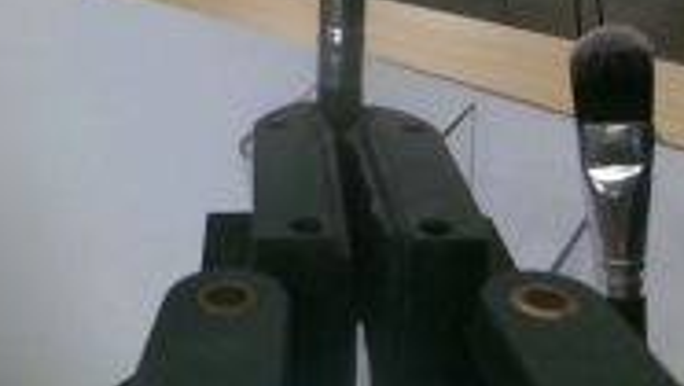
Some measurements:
depth to point (x=553, y=5) - 1783 mm
point (x=189, y=68) distance to camera - 440 mm
point (x=226, y=64) distance from the flat-headed makeup brush seen at (x=612, y=167) - 273 mm
nearer the camera, the flat-headed makeup brush seen at (x=612, y=167) or point (x=226, y=64) - The flat-headed makeup brush seen at (x=612, y=167)
nearer item, point (x=498, y=167) vs point (x=663, y=204) - Point (x=663, y=204)
further back: point (x=115, y=101) or point (x=395, y=27) - Point (x=395, y=27)
straight-line distance point (x=498, y=167) to point (x=115, y=101) - 212 mm
